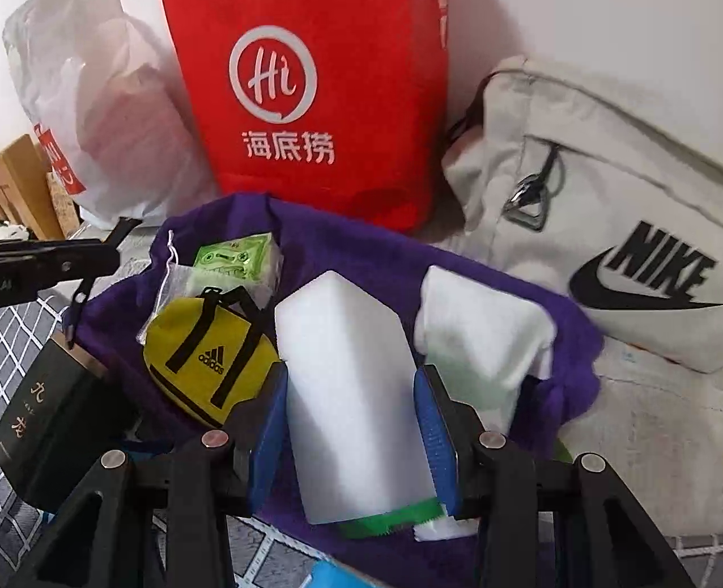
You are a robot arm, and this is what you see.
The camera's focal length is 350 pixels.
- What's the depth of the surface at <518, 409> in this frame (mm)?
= 195
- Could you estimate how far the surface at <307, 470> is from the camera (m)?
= 0.102
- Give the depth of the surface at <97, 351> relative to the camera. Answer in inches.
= 7.6
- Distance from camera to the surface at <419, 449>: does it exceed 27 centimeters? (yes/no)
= No
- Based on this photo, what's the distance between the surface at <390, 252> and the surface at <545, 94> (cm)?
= 17.1
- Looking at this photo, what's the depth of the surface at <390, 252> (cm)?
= 27.4
